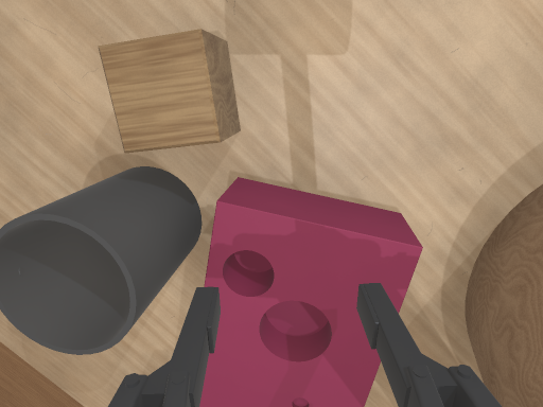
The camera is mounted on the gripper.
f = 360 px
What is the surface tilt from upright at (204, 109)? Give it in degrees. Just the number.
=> 90
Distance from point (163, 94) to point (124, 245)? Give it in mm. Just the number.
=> 76
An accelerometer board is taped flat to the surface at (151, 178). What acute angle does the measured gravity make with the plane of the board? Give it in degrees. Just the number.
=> 0
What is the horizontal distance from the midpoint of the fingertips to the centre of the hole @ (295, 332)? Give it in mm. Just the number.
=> 43
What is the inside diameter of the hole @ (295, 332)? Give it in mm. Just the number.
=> 43
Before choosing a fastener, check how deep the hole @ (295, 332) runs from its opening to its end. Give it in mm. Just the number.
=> 23
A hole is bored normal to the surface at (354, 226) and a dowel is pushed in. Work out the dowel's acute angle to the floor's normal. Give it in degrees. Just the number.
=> 90
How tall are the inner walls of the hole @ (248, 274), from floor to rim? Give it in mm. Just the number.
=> 29
